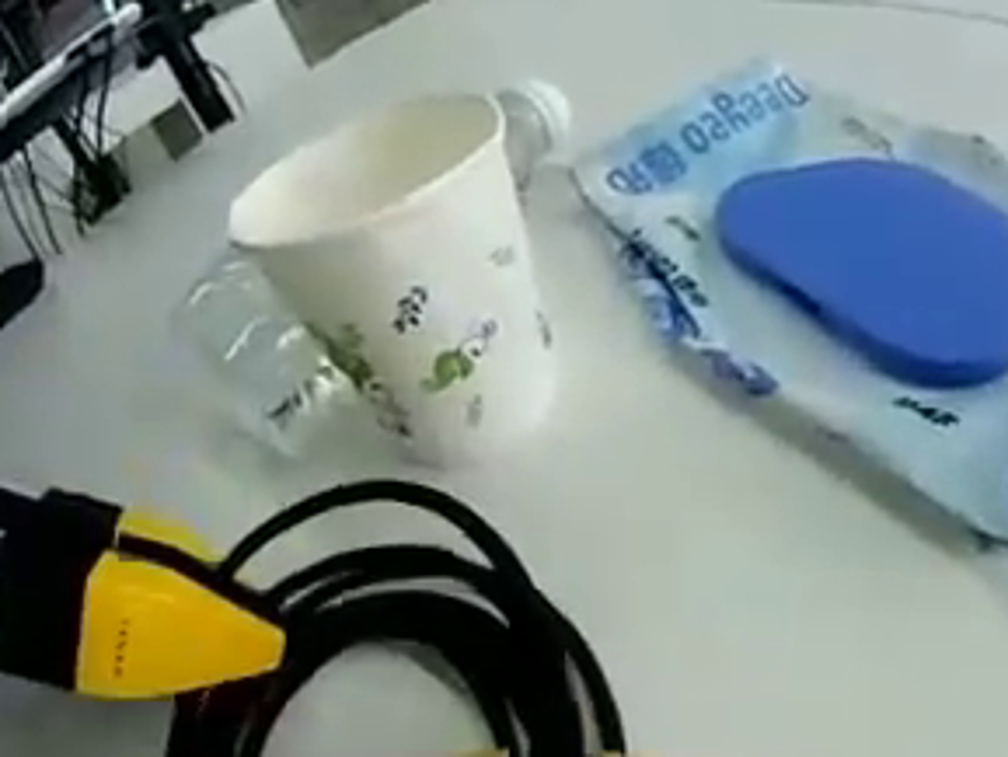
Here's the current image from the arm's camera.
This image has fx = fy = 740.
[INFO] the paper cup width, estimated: 56 mm
